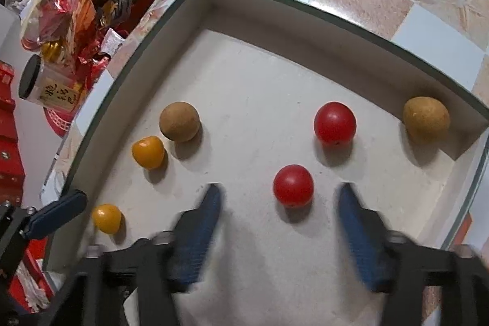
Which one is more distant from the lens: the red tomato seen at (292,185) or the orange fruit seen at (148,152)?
orange fruit
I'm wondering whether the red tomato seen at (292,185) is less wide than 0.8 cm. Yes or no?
no
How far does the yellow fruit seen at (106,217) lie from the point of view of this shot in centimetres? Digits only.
13.0
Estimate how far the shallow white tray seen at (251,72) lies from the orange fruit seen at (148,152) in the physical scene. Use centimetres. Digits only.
8.2
